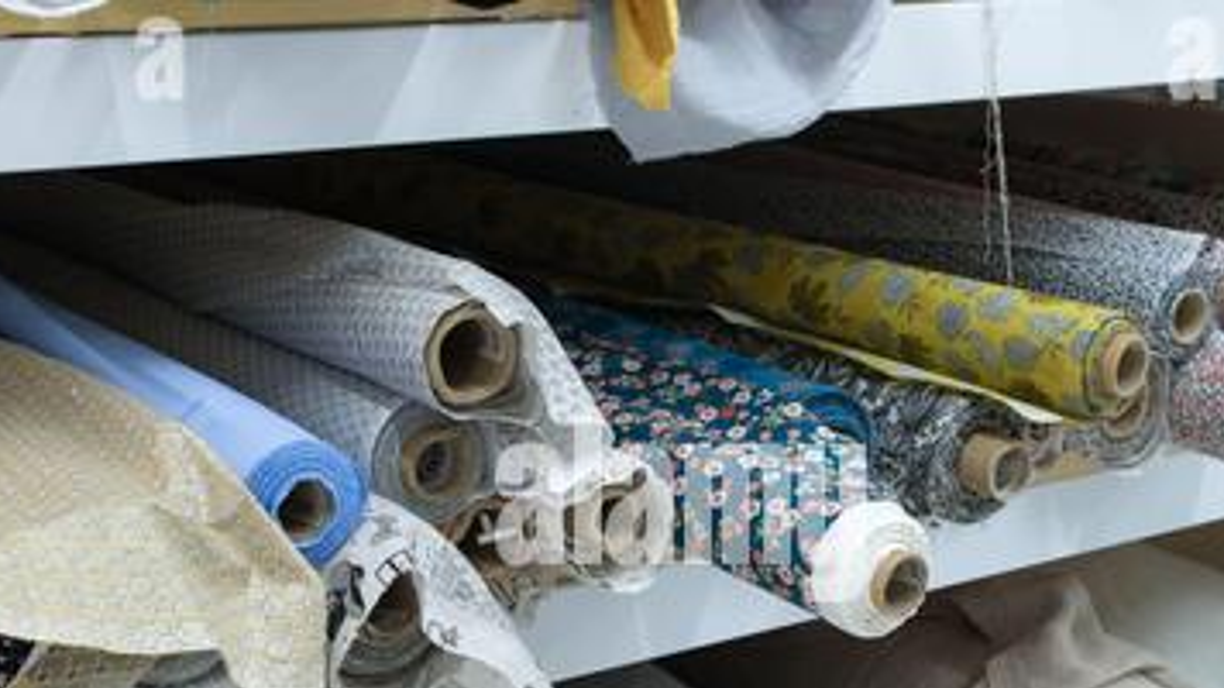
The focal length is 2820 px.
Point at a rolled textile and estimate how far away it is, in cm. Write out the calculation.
Location: (751, 280)
Endpoints: (235, 170), (1143, 369)
Span in the image = sqrt((1143 - 235)^2 + (369 - 170)^2) = 930 px
Real span ≈ 75.6 cm
Depth = focal length * real span / span in the image = 2820 * 75.6 / 930 = 229.2 cm
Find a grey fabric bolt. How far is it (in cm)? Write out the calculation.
Location: (912, 221)
Endpoints: (514, 159), (1194, 283)
Span in the image = sqrt((1194 - 514)^2 + (283 - 159)^2) = 691 px
Real span ≈ 59.6 cm
Depth = focal length * real span / span in the image = 2820 * 59.6 / 691 = 243.2 cm
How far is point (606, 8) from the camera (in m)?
2.013
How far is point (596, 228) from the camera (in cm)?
239.1
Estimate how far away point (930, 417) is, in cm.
219.2
